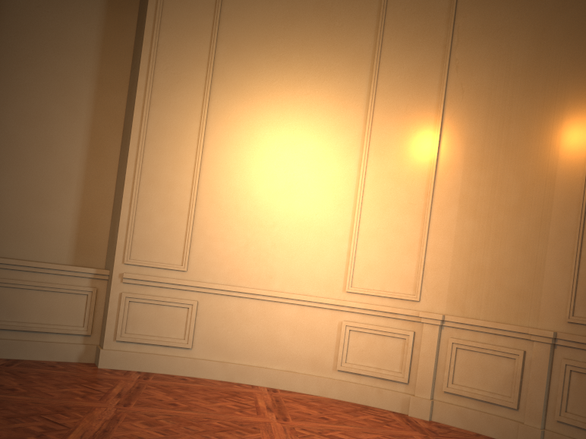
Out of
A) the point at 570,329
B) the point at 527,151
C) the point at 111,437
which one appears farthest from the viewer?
the point at 527,151

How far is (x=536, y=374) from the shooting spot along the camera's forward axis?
4774mm

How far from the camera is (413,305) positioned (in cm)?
571

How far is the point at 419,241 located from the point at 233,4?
113 inches

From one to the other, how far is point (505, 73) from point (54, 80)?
413 cm

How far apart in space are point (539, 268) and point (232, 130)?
10.1 feet

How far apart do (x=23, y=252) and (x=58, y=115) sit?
1.33 metres

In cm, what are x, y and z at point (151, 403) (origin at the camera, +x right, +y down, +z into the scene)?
(-103, 134, 488)

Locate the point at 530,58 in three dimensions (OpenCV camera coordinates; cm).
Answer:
(189, -128, 534)

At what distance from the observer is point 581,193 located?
15.6ft

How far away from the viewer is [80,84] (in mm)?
6717

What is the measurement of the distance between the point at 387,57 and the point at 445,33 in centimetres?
55

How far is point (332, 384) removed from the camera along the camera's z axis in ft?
19.5

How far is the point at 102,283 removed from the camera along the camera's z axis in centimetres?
647

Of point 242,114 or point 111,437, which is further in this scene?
point 242,114

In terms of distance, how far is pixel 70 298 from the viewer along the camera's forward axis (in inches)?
250

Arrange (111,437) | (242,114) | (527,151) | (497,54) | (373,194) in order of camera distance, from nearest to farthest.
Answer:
(111,437) → (527,151) → (497,54) → (373,194) → (242,114)

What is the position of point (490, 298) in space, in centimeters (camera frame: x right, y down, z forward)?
(158, 63, 525)

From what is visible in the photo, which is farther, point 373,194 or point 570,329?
point 373,194

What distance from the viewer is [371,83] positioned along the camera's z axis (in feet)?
20.3

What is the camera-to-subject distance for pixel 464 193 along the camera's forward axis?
5.57 meters

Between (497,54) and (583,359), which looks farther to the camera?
(497,54)

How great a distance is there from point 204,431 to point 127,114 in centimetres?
360
